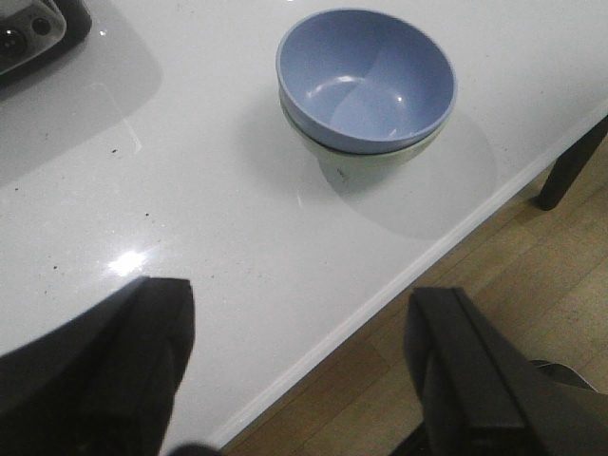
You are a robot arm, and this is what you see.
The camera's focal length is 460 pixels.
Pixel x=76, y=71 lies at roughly 18.3 inches from the camera.
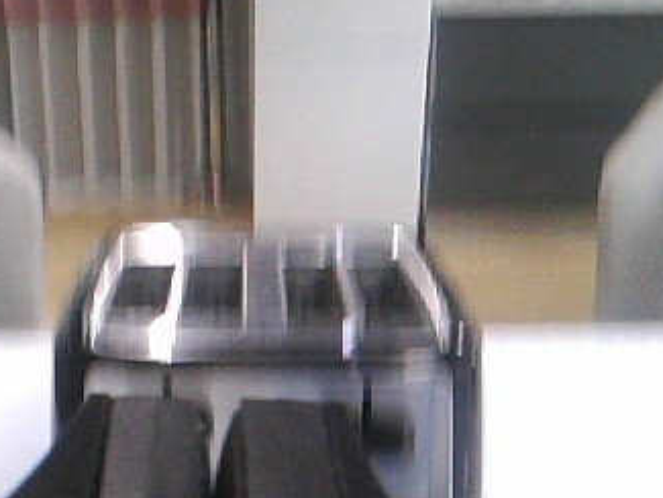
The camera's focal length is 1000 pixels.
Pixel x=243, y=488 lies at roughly 3.7 inches from the camera.
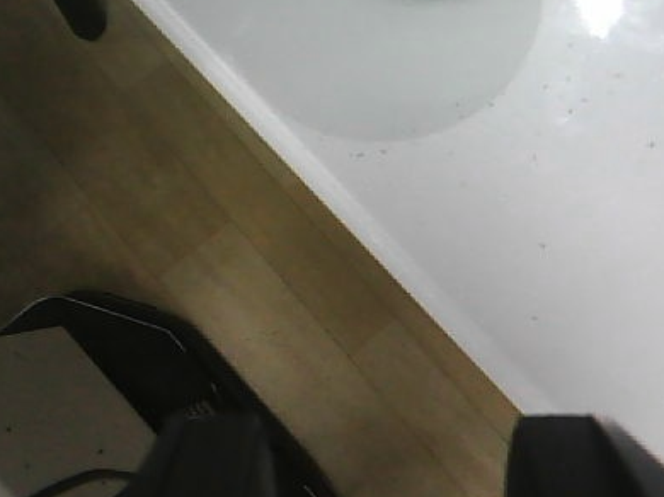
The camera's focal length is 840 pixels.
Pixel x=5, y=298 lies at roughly 45.1 inches from the camera.
